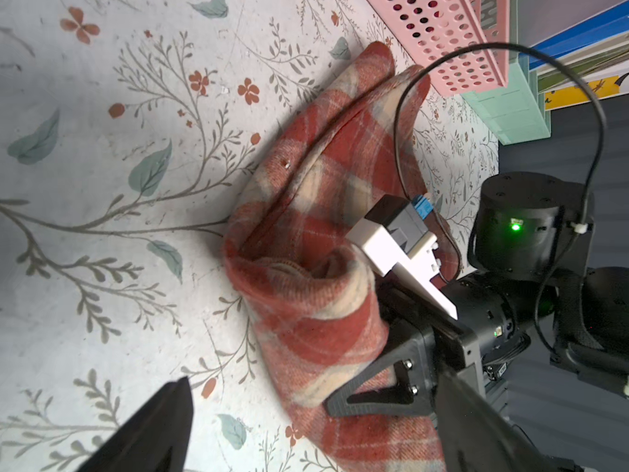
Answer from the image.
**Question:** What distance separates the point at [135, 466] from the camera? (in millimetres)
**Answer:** Roughly 71 mm.

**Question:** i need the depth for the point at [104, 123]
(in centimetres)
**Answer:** The camera is 14.4 cm from the point at [104, 123].

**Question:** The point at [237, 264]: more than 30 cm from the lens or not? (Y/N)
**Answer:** N

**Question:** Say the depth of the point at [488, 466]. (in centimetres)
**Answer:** Depth: 7.4 cm.

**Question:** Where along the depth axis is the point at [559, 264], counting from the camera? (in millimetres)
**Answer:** It's 234 mm away.

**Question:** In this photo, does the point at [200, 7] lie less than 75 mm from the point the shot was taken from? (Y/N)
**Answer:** N

